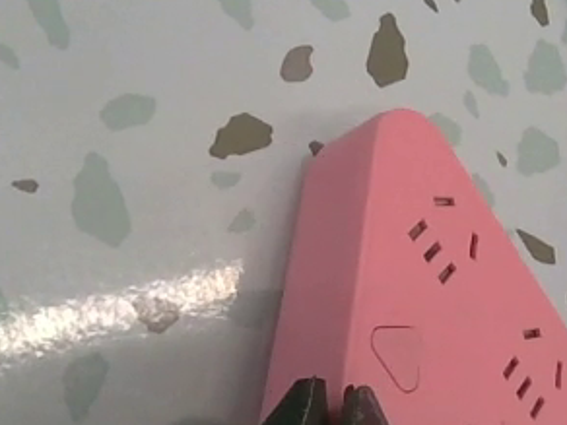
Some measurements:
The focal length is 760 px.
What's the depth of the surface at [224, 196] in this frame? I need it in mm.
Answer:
196mm.
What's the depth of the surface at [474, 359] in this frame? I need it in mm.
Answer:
173mm.
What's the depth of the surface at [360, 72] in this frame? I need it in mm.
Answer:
225mm.
